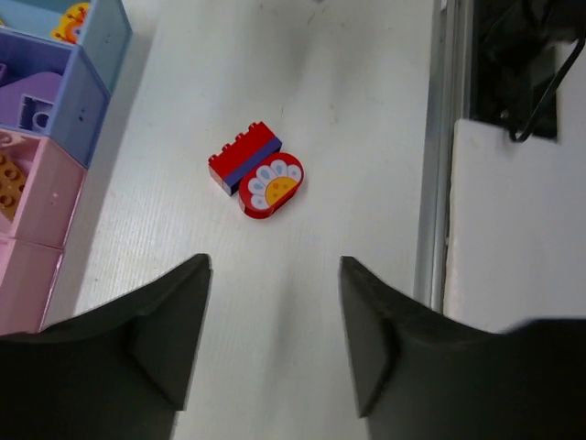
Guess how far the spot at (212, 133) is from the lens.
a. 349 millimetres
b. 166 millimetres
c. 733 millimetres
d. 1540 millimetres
a
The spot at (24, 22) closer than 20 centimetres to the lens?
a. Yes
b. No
b
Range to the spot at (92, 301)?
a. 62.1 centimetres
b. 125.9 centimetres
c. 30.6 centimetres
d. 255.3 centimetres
c
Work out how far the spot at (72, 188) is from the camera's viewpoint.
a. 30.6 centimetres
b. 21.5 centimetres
a
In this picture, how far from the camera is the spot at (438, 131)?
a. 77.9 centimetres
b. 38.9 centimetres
b
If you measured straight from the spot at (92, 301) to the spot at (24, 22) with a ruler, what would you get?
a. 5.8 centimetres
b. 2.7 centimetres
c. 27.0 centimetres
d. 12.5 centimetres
c
